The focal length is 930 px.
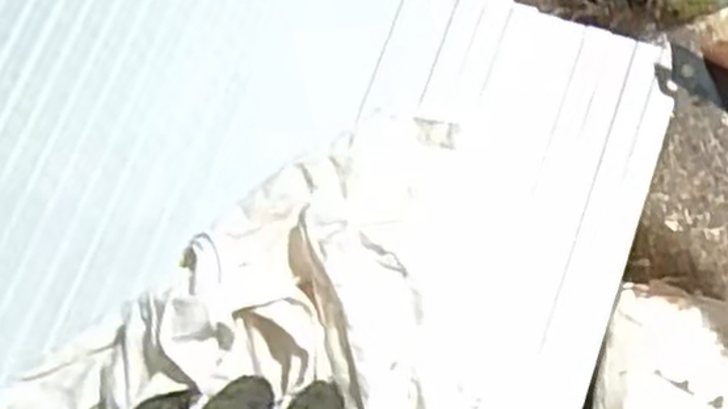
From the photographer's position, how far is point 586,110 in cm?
41.3

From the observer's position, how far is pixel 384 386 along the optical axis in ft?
1.235

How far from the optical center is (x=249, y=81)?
0.448 m

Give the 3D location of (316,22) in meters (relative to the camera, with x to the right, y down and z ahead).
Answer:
(-0.019, -0.084, 0.449)

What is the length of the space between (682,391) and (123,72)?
0.958 feet

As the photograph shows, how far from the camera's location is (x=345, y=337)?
378 millimetres

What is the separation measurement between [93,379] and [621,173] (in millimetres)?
231

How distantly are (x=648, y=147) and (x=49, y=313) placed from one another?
26.8cm

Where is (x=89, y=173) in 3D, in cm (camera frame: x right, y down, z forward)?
(-11.7, -1.3, 44.4)

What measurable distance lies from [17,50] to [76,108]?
36 millimetres

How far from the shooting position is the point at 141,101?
0.451 m

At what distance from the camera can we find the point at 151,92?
45.2 centimetres

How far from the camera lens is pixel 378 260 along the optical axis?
0.370 m

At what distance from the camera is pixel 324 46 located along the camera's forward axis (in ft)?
1.467

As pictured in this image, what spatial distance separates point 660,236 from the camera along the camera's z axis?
51.9 cm

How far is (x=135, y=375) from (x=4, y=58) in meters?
0.170

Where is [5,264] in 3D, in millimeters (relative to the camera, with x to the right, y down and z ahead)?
(-147, 26, 432)
